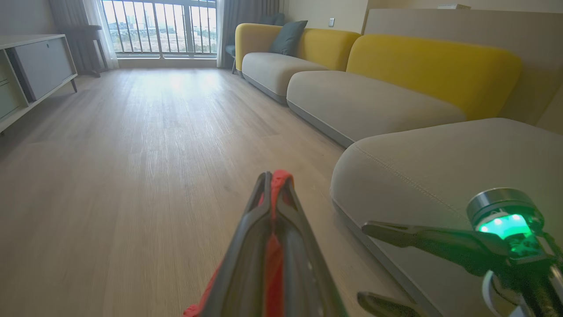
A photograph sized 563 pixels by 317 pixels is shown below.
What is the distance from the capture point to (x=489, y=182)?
1.598 ft

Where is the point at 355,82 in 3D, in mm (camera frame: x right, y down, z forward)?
(513, -461, 1435)

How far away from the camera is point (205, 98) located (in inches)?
80.51

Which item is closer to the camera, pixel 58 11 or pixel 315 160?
pixel 315 160

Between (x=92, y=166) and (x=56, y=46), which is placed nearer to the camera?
(x=92, y=166)

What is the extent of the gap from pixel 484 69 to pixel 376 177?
111.0 centimetres

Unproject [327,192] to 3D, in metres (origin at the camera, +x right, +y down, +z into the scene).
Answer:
(0.225, 0.190, 0.990)

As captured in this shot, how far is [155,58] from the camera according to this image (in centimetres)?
312.8

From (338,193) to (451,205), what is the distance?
33.8 cm

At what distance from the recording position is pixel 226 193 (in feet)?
3.105

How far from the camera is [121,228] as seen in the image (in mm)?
746

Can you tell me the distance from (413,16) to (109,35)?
348.3cm

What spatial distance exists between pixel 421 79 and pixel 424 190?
119.9 cm

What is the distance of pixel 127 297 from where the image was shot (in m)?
0.562

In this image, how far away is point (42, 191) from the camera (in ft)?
2.823

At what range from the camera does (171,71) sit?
9.769ft

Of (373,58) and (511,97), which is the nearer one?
(511,97)

